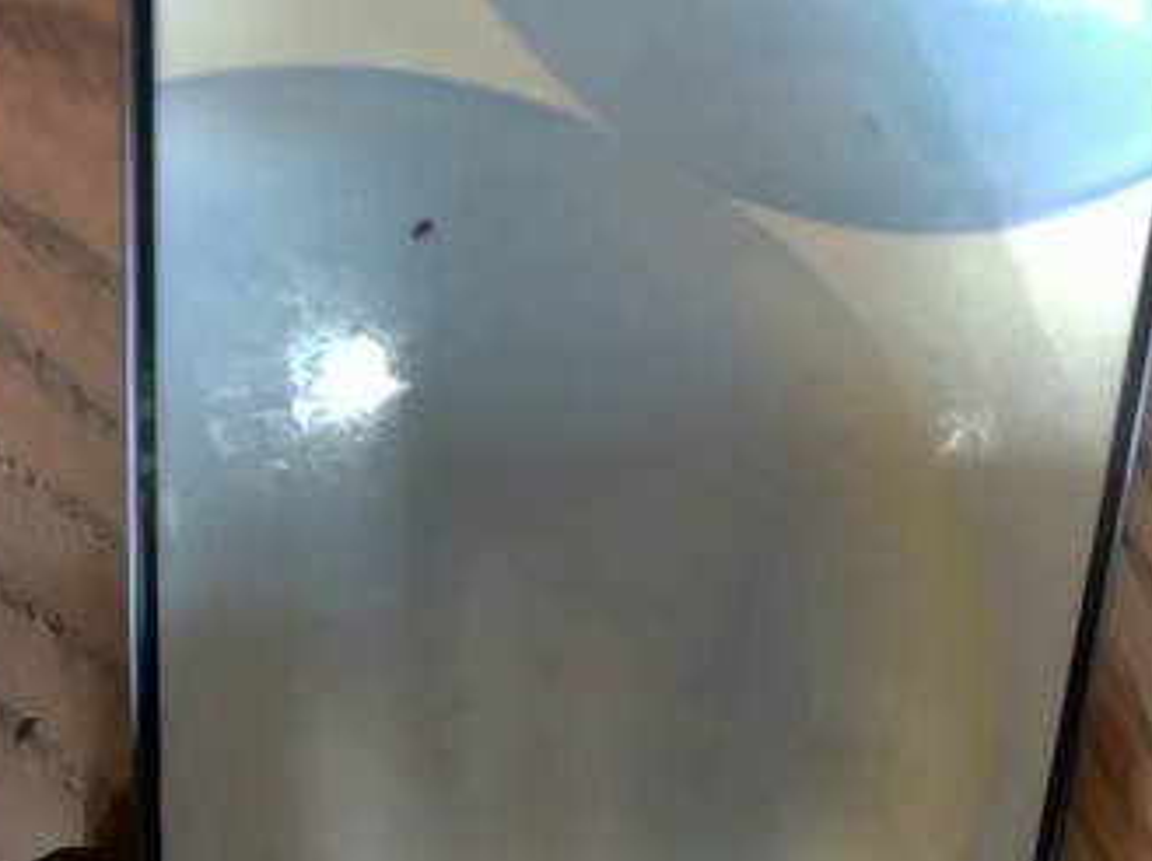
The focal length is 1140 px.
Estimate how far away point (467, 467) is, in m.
0.084
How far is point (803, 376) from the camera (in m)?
0.085
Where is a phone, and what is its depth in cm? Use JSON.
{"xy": [656, 180], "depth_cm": 8.1}
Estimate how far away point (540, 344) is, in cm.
8.2
